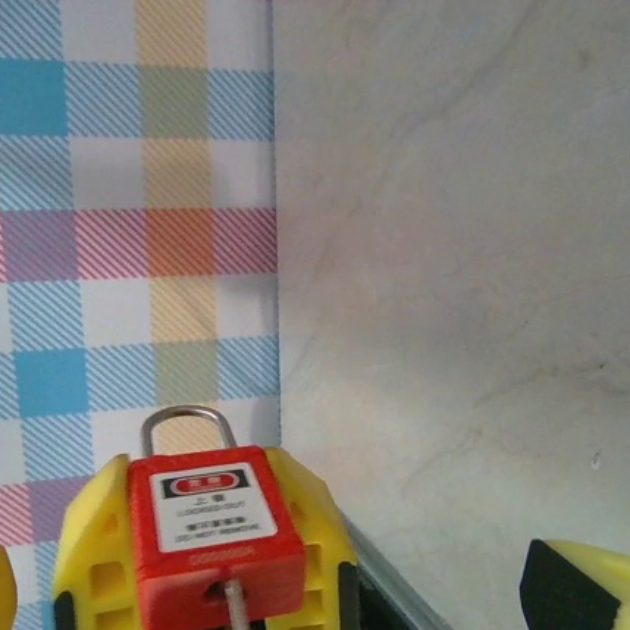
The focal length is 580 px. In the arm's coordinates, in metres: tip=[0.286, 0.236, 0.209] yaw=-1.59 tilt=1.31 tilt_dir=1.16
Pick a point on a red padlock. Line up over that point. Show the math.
Red padlock: at (212, 522)
Where the gripper would land: right of the image
Error right in the image ≈ -0.046 m
Error up in the image ≈ -0.009 m
Image right, in the arm's axes = (cos(yaw), sin(yaw)) = (cos(-1.59), sin(-1.59)) = (-0.019, -1.000)
Image up, in the arm's axes = (-sin(yaw), cos(yaw)) = (1.000, -0.019)
Move = error right × image right + error up × image up = -0.046 × (-0.019, -1.000) + (-0.009) × (1.000, -0.019) = (-0.008, 0.046) m
Target = tip + move = (0.286, 0.236) + (-0.008, 0.046) = (0.278, 0.282) m
Distance to move = √((-0.008)² + 0.046²) = 0.047 m
Lined up to begin with (within 0.02 m)? 0.047 ≥ 0.02, so no
